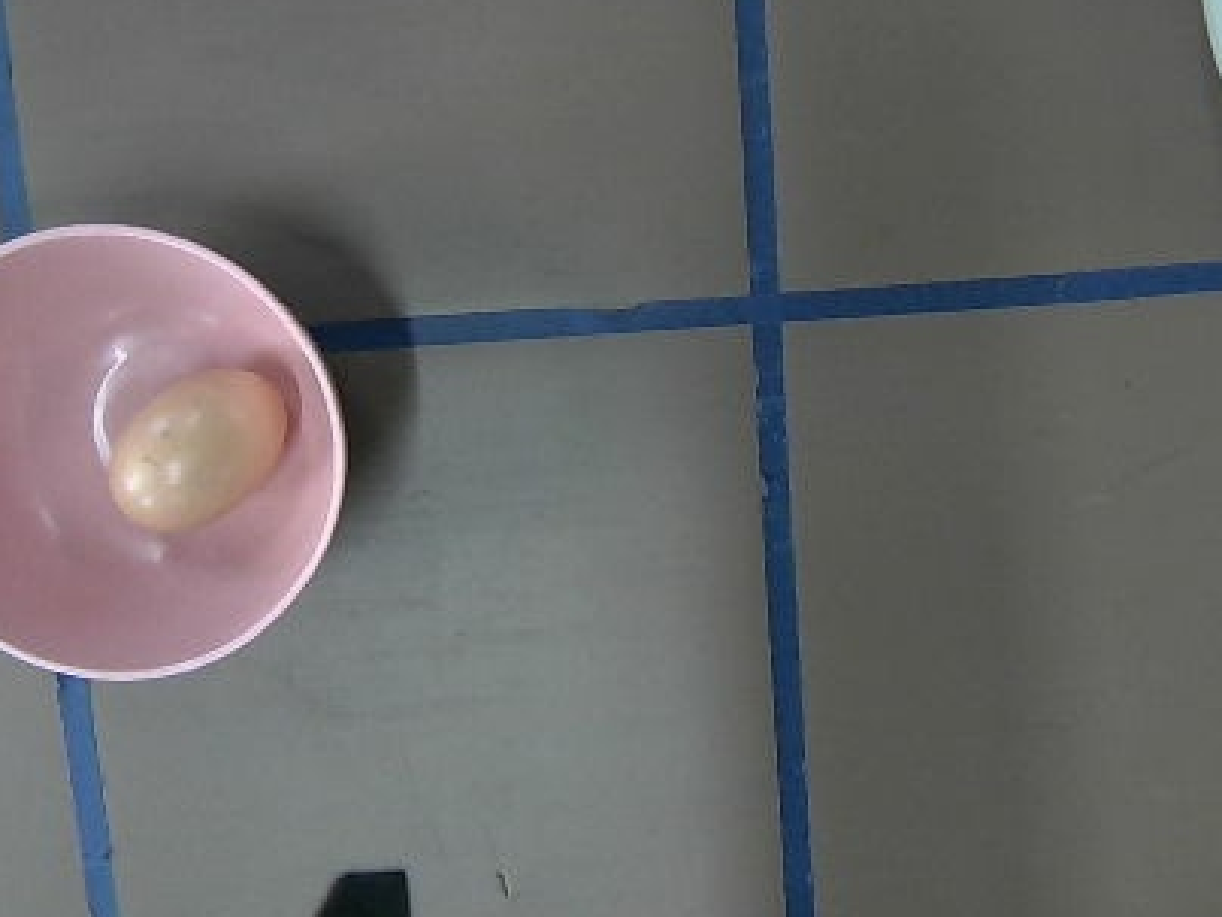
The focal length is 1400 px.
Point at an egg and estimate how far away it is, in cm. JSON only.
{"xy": [201, 452], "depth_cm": 44.2}
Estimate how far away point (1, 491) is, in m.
0.436
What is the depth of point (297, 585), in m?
0.411
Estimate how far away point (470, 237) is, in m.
0.457
